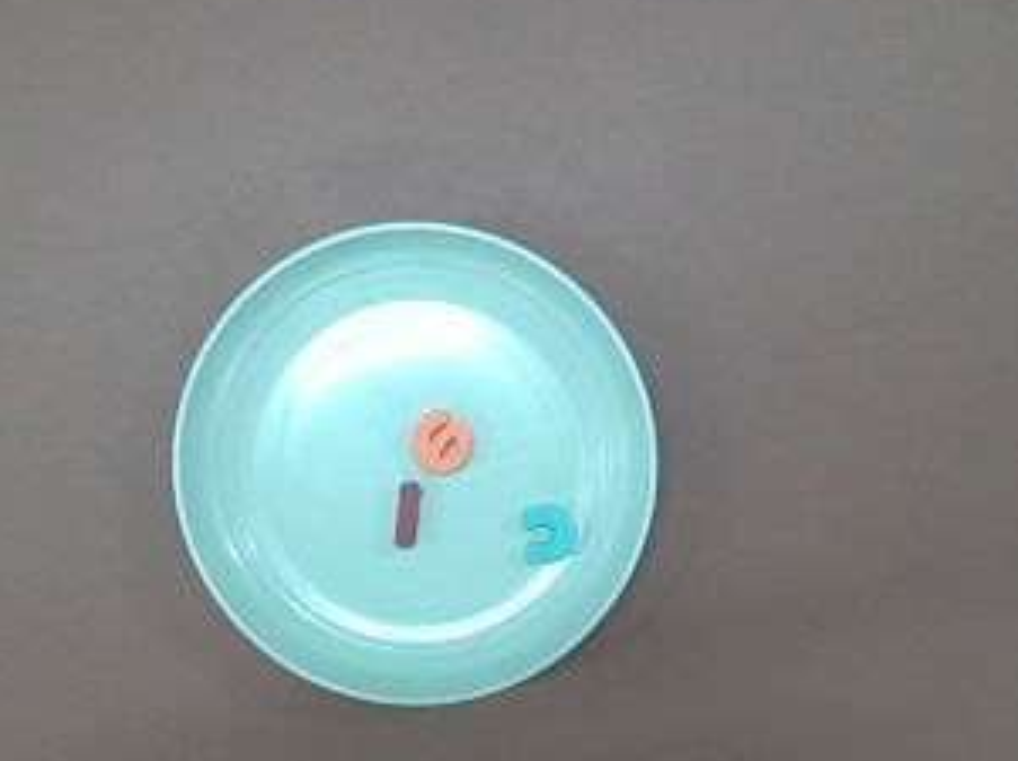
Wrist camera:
breadth of the green plate at <319, 356>: 197 millimeters
